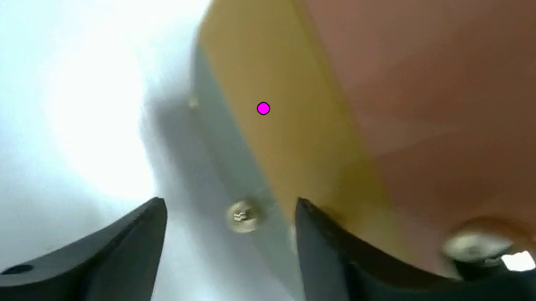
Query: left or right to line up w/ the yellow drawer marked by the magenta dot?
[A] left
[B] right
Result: B
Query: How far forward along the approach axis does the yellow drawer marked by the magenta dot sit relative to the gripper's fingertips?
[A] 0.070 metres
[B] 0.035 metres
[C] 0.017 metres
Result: B
